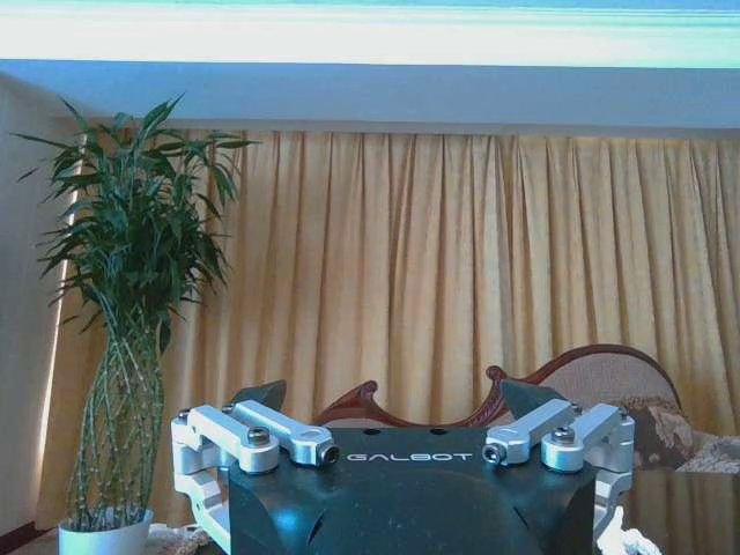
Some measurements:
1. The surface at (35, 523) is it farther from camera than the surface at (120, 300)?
yes
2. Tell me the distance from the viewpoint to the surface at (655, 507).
roughly 0.62 m
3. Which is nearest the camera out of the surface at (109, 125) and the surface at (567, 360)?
the surface at (567, 360)
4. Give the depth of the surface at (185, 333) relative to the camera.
roughly 2.56 m
